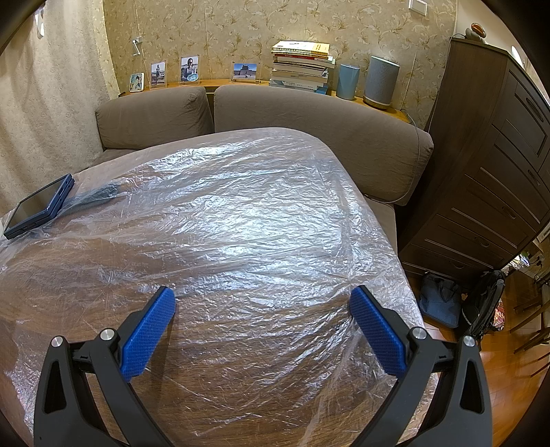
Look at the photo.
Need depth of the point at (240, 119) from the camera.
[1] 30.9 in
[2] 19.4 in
[1]

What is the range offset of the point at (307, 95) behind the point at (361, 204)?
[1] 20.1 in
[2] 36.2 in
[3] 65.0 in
[1]

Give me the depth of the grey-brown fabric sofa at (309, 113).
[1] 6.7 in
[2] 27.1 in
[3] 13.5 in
[2]

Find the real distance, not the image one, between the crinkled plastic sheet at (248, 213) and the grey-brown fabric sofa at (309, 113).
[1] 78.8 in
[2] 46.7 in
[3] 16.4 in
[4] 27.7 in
[4]

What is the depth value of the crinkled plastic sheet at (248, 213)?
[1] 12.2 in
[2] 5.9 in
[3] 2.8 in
[2]

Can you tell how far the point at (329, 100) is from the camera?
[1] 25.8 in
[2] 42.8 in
[1]

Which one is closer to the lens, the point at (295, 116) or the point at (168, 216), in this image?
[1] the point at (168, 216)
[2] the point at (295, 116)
[1]

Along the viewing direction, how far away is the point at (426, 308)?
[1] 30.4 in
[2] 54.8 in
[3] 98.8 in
[1]

